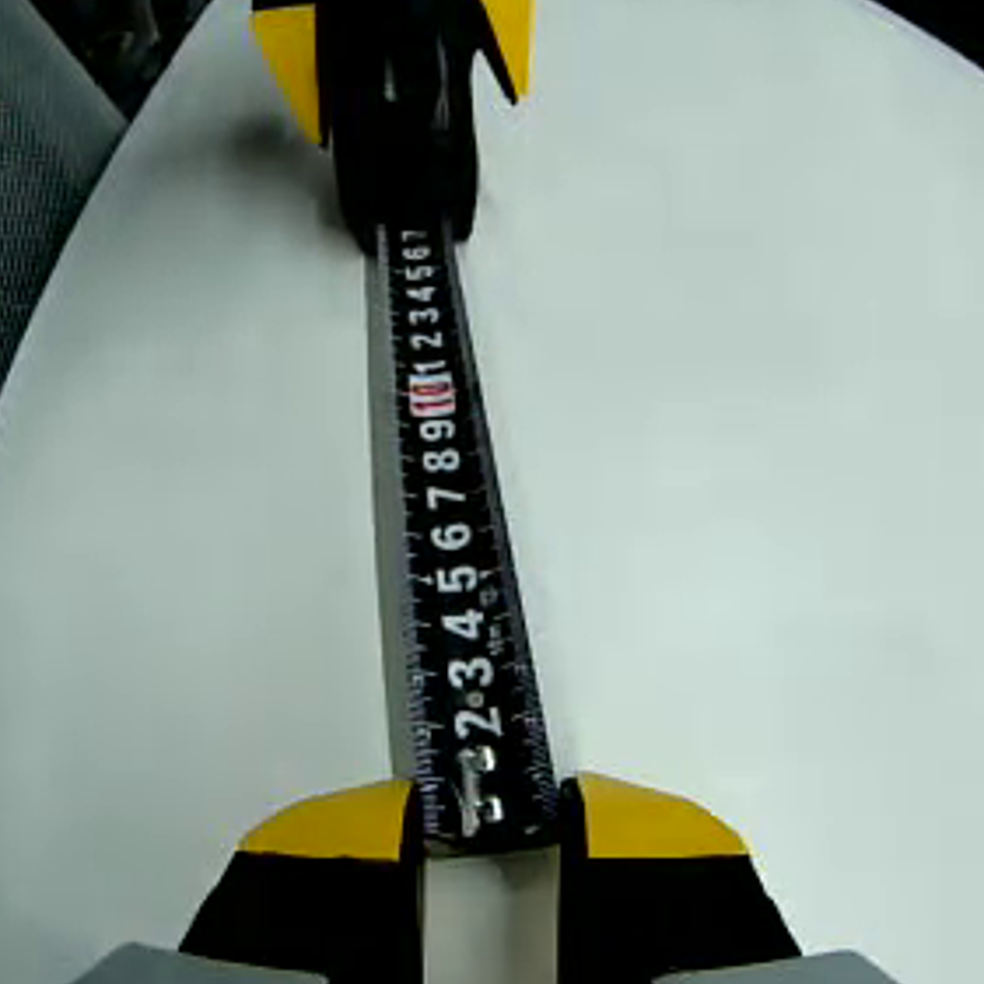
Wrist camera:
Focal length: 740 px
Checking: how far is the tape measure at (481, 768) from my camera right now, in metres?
0.118
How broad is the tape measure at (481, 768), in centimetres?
2.4
